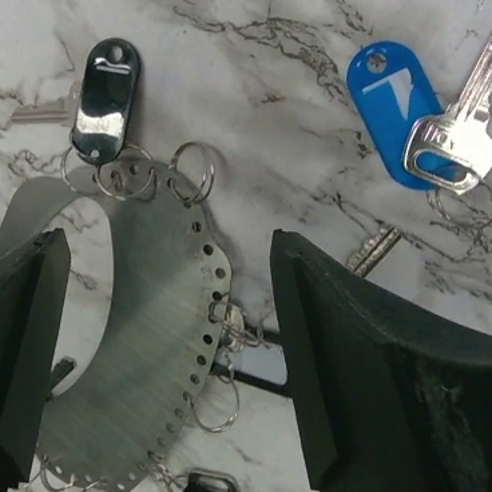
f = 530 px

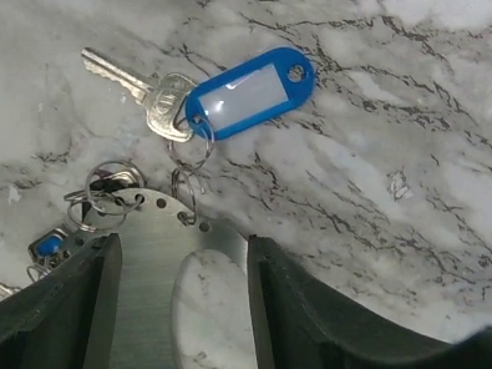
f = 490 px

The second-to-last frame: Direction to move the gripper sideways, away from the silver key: left.
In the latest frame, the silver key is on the left.
